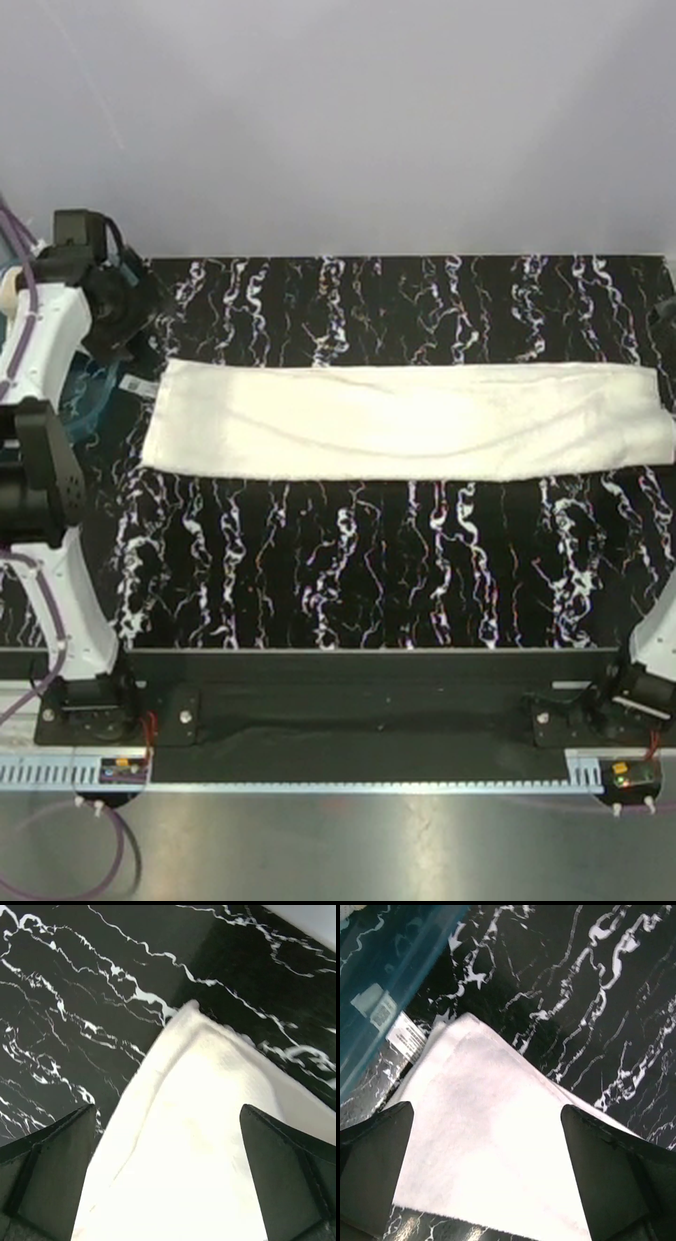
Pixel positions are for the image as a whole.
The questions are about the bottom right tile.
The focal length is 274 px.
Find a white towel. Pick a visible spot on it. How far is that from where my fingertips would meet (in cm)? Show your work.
Where the fingertips would meet: at (486, 1111), depth ≈ 14.9 cm
White towel: at (489, 1142), depth ≈ 30.0 cm
Forward = object depth − fingertip depth = 30.0 − 14.9 = 15.1 cm
Right of the fingertips ≈ 0.1 cm
Down from the fingertips ≈ 5.4 cm
Total distance = √(forward² + right² + down²) = √(15.1² + 0.1² + 5.4²) = 16.0 cm
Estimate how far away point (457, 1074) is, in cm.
26.1
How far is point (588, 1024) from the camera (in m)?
0.314
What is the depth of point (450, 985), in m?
0.240
